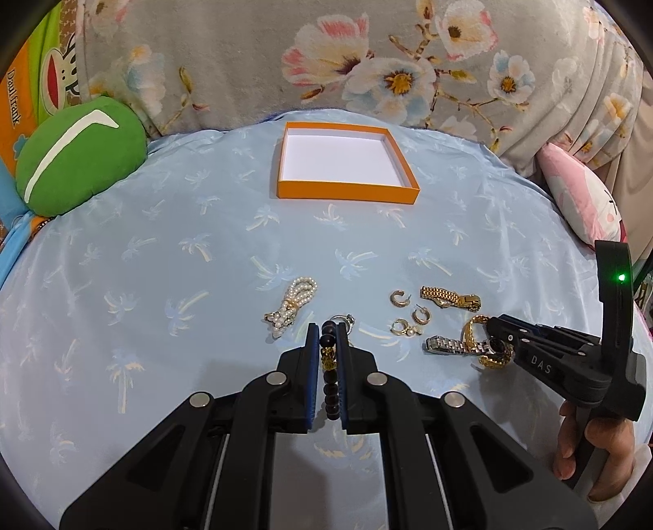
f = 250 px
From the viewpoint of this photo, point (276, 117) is 501 millimeters away.
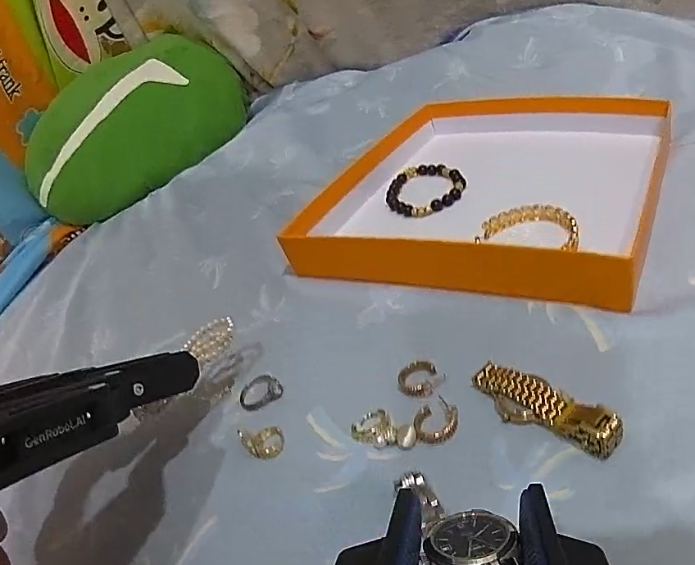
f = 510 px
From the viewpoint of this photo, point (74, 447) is 147 millimeters away.
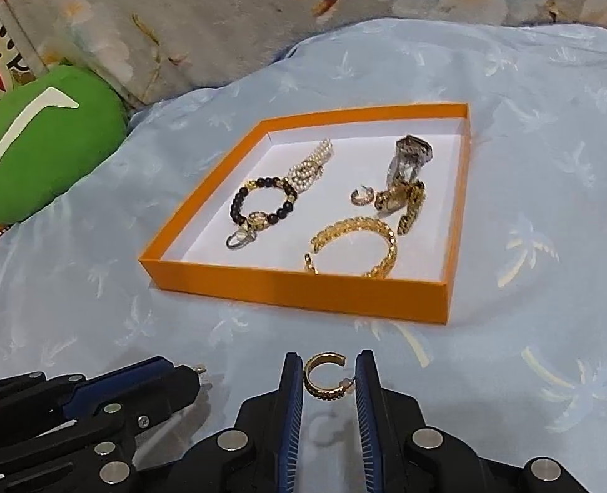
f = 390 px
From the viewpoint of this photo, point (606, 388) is 124 millimeters away.
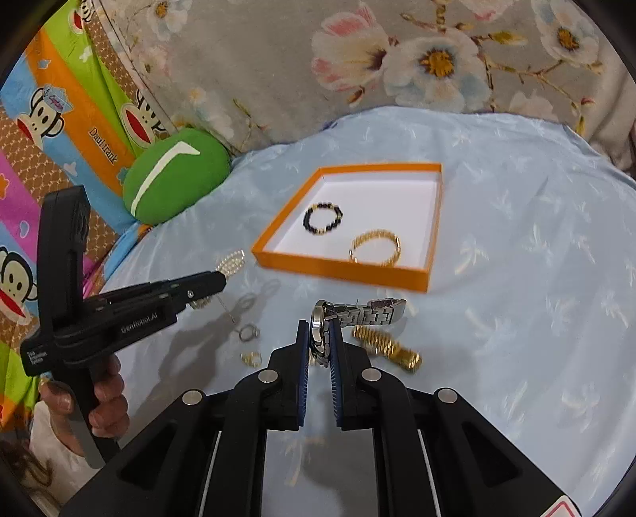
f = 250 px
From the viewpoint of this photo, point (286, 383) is 74 millimeters away.
